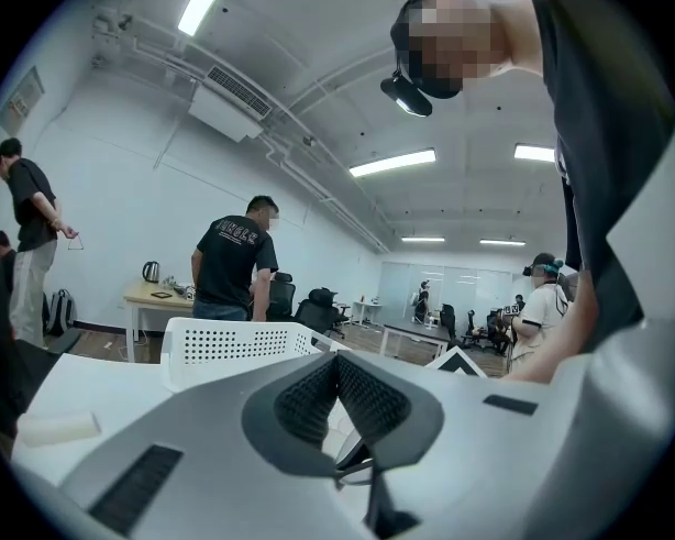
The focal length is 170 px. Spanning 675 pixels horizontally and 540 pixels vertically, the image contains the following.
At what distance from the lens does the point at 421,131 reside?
7.003 ft

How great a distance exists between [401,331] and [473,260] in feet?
16.273

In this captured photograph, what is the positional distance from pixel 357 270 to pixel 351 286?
0.633m

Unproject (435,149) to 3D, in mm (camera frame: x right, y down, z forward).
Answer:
(1841, -2266, 2425)

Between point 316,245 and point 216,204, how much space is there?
2254 millimetres

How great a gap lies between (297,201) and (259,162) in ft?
3.504

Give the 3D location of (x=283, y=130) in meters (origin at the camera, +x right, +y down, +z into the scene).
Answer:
(-0.877, -2.262, 2.137)

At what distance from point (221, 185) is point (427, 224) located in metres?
6.159

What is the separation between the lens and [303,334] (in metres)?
0.496

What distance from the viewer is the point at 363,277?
5847 mm

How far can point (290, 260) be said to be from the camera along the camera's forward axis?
3.285 meters

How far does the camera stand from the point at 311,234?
145.07 inches

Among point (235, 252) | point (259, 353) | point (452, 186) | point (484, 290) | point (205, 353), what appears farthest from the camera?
point (484, 290)

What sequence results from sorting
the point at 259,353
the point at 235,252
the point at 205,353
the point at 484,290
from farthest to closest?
1. the point at 484,290
2. the point at 235,252
3. the point at 259,353
4. the point at 205,353

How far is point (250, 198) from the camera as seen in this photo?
96.76 inches

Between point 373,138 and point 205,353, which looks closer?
point 205,353

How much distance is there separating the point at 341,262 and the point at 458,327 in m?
4.289

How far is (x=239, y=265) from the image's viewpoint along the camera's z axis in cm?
97.4

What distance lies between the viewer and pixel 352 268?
17.158 ft

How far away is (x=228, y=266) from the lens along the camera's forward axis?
0.944 m

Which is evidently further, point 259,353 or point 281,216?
point 281,216

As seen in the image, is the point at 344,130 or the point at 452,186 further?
the point at 452,186

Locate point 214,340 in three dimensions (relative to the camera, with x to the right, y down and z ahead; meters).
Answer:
(-0.323, 0.186, 0.359)
